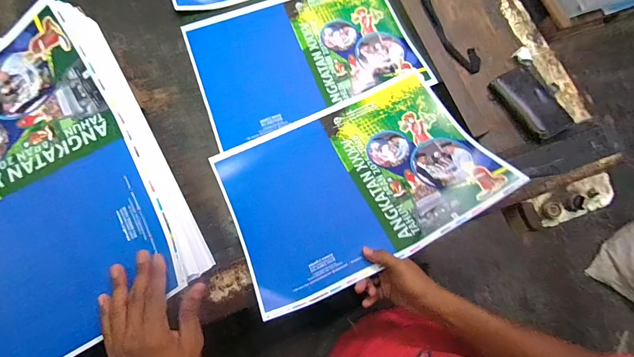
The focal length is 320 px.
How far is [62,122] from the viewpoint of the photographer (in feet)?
1.464

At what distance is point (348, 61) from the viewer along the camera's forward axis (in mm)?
680

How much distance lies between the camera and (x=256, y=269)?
52.7cm

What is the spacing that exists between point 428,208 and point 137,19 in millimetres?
715

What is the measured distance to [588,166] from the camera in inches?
23.99

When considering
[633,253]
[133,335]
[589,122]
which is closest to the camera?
[133,335]

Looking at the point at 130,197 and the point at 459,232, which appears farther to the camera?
the point at 459,232

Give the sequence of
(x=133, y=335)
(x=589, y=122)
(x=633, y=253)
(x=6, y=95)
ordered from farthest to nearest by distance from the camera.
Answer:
(x=633, y=253), (x=589, y=122), (x=6, y=95), (x=133, y=335)

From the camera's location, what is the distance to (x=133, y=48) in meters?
0.680

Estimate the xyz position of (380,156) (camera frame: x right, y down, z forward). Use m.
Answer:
(0.118, -0.041, 0.598)

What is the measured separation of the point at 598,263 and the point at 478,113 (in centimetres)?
116.9

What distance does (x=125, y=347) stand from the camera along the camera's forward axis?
335mm

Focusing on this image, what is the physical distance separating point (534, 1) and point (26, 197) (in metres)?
2.162

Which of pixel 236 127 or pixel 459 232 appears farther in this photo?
pixel 459 232

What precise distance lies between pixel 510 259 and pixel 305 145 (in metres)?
1.178

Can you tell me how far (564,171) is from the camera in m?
0.605

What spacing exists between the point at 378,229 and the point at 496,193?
0.186 metres

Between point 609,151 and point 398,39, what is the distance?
46.1cm

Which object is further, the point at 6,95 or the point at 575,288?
the point at 575,288

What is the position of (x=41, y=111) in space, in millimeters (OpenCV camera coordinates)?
(-385, -93, 453)

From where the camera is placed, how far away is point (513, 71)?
0.653 m

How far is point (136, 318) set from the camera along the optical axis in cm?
34.9

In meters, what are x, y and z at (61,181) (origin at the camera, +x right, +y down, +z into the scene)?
(-0.339, 0.004, 0.429)
